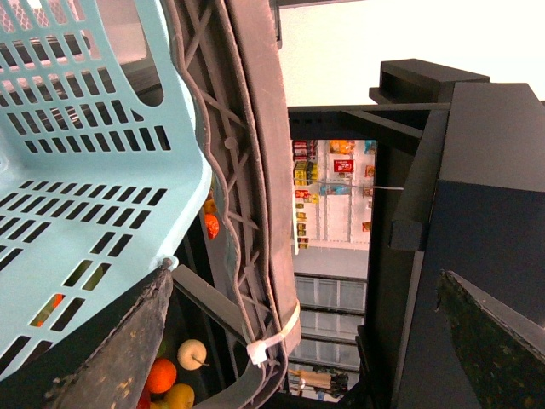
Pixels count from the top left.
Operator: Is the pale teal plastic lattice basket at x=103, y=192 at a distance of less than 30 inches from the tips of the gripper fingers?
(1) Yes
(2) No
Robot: (1) Yes
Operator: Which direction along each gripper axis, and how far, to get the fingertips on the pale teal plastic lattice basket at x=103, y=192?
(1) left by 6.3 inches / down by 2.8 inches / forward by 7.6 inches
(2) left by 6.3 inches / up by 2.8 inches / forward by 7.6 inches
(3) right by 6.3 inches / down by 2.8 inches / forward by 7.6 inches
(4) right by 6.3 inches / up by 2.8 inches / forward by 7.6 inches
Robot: (1) left by 6.3 inches / down by 2.8 inches / forward by 7.6 inches
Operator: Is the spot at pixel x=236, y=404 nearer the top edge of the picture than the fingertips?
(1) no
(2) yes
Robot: (1) no
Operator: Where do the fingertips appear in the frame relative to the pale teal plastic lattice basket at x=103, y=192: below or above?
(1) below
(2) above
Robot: (1) below
